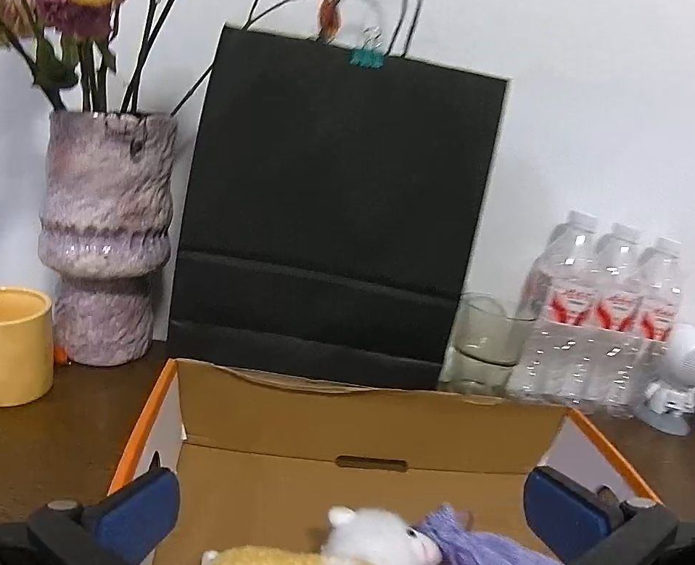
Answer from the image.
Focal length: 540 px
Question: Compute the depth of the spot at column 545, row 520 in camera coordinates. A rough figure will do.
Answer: About 12 cm.

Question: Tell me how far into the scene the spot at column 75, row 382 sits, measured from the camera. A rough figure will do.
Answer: About 45 cm.

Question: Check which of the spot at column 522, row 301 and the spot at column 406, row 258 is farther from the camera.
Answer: The spot at column 522, row 301.

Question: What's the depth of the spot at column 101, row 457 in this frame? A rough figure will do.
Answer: About 36 cm.

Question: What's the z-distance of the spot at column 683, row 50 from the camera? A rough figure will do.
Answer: About 53 cm.

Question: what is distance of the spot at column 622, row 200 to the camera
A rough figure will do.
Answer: About 58 cm.

